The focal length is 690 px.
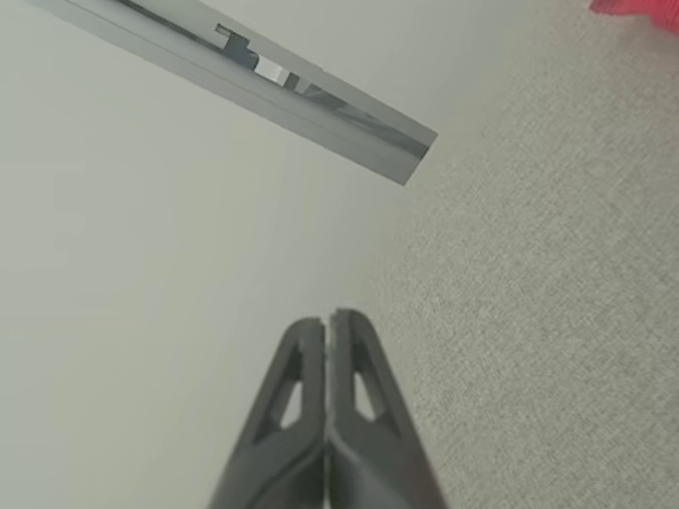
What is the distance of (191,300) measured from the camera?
80.6 centimetres

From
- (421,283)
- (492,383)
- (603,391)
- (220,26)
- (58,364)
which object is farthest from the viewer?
(58,364)

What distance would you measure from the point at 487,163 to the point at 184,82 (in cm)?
42.7

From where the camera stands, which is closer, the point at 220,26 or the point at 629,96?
the point at 629,96

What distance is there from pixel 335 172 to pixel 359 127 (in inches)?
2.16

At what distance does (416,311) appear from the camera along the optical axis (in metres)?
0.363

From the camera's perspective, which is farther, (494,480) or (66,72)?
(66,72)

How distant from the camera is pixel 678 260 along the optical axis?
215 mm

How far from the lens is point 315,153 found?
746mm

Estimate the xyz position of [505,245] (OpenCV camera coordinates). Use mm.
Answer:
(73, -4, 311)

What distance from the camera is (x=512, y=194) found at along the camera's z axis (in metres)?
0.325

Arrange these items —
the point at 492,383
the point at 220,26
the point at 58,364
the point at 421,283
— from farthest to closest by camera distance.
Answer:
1. the point at 58,364
2. the point at 220,26
3. the point at 421,283
4. the point at 492,383

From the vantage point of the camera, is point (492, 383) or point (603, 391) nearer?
point (603, 391)

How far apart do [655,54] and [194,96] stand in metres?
0.519

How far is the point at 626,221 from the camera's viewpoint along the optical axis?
24.5cm

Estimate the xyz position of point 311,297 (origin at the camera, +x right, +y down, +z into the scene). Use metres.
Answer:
(-0.034, 0.051, 0.813)

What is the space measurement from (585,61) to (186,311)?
59.3 centimetres

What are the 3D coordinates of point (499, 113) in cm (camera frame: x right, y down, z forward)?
(8.7, -7.7, 38.4)

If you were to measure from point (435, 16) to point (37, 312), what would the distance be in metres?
0.546

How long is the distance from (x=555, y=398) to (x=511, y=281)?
6.7cm

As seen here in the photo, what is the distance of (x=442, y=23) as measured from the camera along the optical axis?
0.692 m

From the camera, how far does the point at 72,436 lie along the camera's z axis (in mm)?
875

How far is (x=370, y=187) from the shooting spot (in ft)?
2.523
